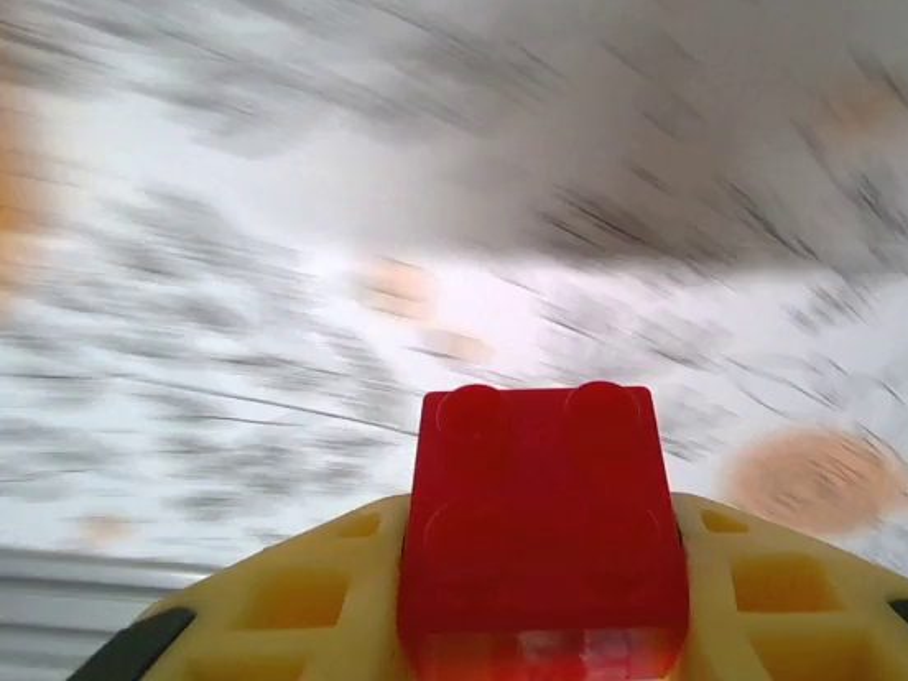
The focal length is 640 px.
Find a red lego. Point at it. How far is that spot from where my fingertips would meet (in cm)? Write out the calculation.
Where the fingertips would meet: pixel (539, 530), depth ≈ 9.3 cm
Red lego: pixel (546, 569), depth ≈ 6.9 cm
Ahead = object depth − fingertip depth = 6.9 − 9.3 = -2.4 cm
Right of the fingertips ≈ 0.1 cm
Down from the fingertips ≈ -0.5 cm
Straight-line distance = √(ahead² + right² + down²) = √((-2.4)² + 0.1² + (-0.5)²) = 2.5 cm
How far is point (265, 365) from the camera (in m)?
0.14
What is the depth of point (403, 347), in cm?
13.8
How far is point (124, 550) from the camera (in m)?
0.19
